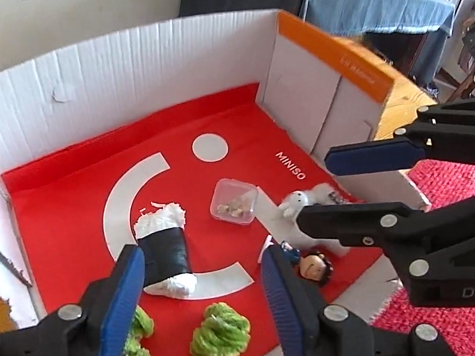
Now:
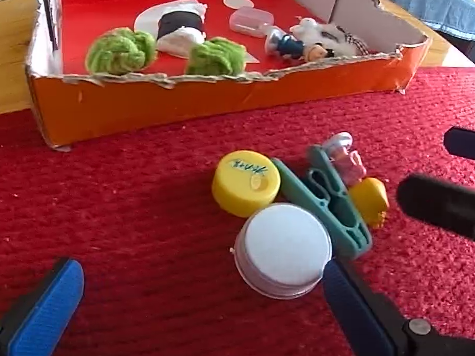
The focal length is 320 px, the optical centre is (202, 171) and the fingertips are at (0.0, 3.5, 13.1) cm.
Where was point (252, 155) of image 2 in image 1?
out of view
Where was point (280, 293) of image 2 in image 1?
out of view
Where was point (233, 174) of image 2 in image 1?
out of view
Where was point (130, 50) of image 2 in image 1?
[133, 349]
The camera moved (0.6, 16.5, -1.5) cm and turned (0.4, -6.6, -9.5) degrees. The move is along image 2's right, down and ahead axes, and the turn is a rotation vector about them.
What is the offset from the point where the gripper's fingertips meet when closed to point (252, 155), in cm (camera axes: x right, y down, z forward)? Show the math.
Same point in image 1: out of view, so can't triangulate
Depth ~ 15.0 cm
Right of the camera = (x - centre x) * depth / focal length = (252 - 202) * 15.0 / 320 = 2.3 cm
Down from the camera = (y - centre y) * depth / focal length = (155 - 171) * 15.0 / 320 = -0.8 cm
From the fingertips = (right, down, depth) - fingertips = (2.3, -0.8, 15.0) - (0.0, 3.5, 13.1) = (2.3, -4.3, 1.9) cm
Is that point where the fingertips would close? no
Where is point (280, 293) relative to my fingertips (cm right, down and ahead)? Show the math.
Same point in image 1: out of view, so can't triangulate
Depth ~ 11.5 cm
Right of the camera ~ 3.0 cm
Down from the camera ~ 4.7 cm
From the fingertips = (right, down, depth) - fingertips = (3.0, 4.7, 11.5) - (0.0, 3.5, 13.1) = (3.0, 1.2, -1.6) cm
Is that point where the fingertips would close? maybe
